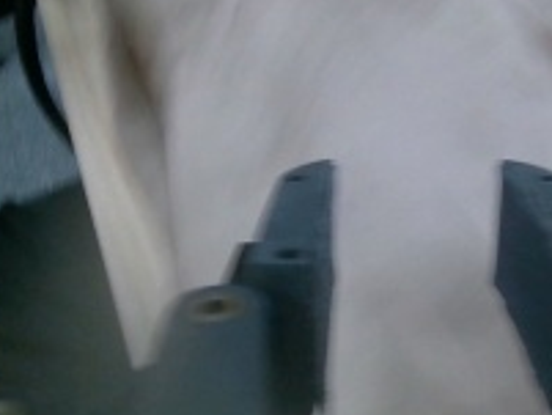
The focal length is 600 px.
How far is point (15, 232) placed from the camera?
343 millimetres

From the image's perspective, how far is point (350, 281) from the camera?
19.9cm

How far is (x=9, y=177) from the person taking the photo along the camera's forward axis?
1322 millimetres

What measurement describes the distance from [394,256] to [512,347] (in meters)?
0.048

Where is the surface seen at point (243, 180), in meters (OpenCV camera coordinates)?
(-0.012, -0.011, 0.237)

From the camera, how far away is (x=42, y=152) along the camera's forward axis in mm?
1343

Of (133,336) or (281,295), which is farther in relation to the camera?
(133,336)

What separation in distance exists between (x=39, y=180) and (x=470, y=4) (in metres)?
1.175

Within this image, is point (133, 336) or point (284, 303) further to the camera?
point (133, 336)

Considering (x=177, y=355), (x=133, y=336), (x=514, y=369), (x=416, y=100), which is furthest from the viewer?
(x=416, y=100)

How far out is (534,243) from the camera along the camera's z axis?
0.083 meters

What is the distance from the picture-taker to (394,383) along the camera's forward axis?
178 mm

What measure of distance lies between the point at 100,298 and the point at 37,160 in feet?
3.657

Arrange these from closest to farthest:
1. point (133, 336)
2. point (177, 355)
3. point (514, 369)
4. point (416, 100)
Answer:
point (177, 355) → point (514, 369) → point (133, 336) → point (416, 100)

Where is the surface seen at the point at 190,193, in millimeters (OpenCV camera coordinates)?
(-32, -6, 238)

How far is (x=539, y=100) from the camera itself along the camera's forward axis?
0.713 feet

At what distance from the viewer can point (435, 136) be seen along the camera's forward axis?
224mm

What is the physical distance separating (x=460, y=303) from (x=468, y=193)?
0.041 meters

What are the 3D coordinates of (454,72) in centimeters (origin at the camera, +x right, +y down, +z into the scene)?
(7.5, -5.6, 24.0)

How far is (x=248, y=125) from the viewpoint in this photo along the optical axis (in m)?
0.254

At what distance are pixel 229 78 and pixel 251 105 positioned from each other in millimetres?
22

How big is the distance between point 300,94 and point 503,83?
8.5 cm
